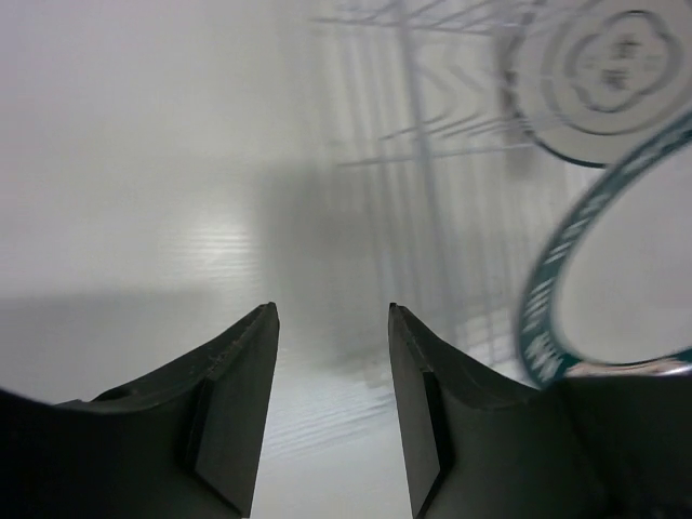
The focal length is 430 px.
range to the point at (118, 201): 25.2 centimetres
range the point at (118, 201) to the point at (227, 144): 7.8 centimetres
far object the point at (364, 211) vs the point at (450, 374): The point at (364, 211)
